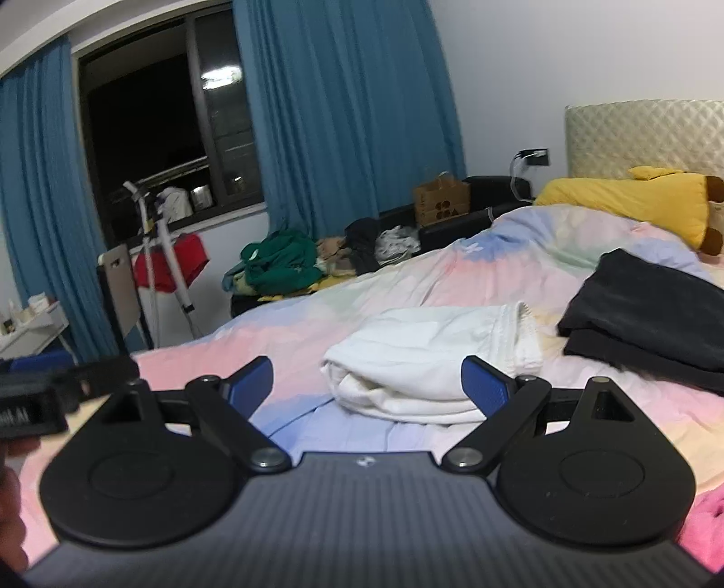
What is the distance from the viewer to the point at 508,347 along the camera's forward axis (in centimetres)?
41.1

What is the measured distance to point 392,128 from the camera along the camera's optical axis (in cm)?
196.8

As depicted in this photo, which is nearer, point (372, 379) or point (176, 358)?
point (372, 379)

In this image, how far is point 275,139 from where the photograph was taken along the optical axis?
1.74 meters

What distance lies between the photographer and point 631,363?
364 millimetres

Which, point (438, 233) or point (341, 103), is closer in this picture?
point (438, 233)

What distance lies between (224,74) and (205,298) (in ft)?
4.81

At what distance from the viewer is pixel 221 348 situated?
0.75 m

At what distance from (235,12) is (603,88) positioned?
2049 mm

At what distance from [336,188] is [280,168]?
0.37m

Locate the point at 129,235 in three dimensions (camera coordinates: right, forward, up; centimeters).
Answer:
(-175.2, 197.5, 36.4)

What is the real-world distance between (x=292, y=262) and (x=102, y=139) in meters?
1.73

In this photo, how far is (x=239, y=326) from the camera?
31.65 inches

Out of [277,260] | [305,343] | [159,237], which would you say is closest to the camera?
[305,343]

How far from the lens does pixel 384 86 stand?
186.3 centimetres

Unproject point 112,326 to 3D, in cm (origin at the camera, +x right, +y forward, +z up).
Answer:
(-104.0, 105.9, -16.7)

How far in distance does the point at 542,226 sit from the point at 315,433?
884mm

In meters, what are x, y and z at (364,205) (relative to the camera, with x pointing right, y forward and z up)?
(-0.030, 2.063, 0.501)

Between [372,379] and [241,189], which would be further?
[241,189]

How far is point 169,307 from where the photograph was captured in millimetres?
1715

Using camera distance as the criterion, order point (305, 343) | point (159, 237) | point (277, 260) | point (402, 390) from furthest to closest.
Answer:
point (277, 260) > point (159, 237) > point (305, 343) > point (402, 390)

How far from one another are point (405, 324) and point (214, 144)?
1.93 meters

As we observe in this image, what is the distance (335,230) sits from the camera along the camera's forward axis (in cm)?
205.1
